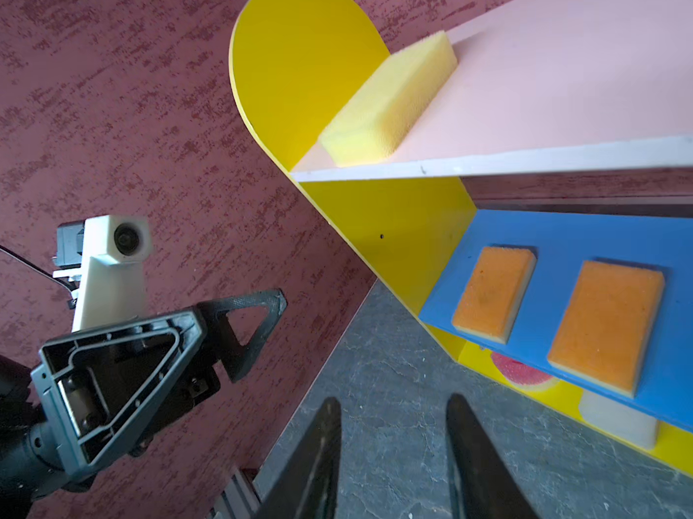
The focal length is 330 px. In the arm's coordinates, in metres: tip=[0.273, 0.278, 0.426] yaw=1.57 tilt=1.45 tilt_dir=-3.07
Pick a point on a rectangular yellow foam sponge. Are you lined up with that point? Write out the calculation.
Rectangular yellow foam sponge: at (362, 137)
Where the gripper would land if lowered vertically: (400, 428)
Error right in the picture ≈ -0.005 m
Error up in the picture ≈ 0.172 m
Picture right, in the arm's axes = (cos(yaw), sin(yaw)) = (cos(1.57), sin(1.57)) = (0.001, 1.000)
Picture up, in the arm's axes = (-sin(yaw), cos(yaw)) = (-1.000, 0.001)
Move = error right · picture right + error up · picture up = -0.005 · (0.001, 1.000) + 0.172 · (-1.000, 0.001) = (-0.172, -0.005) m
Target = tip + move = (0.273, 0.278) + (-0.172, -0.005) = (0.101, 0.273) m
Distance to move = √((-0.172)² + (-0.005)²) = 0.172 m
Lined up (within 0.02 m)? 0.172 ≥ 0.02, so no
